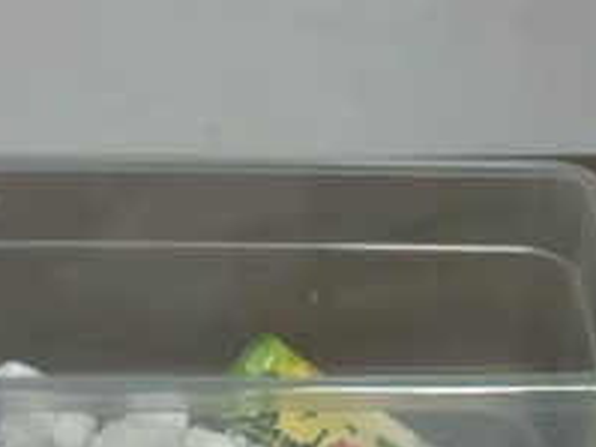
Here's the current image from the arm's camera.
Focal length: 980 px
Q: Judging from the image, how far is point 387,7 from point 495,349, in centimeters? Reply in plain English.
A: Going straight from point 387,7 to point 495,349 covers 26.7 cm.
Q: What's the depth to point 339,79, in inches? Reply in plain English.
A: The range from the camera to point 339,79 is 23.4 in.
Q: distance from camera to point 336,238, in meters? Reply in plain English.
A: The depth of point 336,238 is 0.360 m.
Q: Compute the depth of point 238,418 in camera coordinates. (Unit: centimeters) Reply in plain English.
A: The estimated depth of point 238,418 from the camera is 24.9 cm.
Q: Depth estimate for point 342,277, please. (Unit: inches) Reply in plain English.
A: The distance between the lens and point 342,277 is 14.5 in.
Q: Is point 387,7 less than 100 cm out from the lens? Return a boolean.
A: True
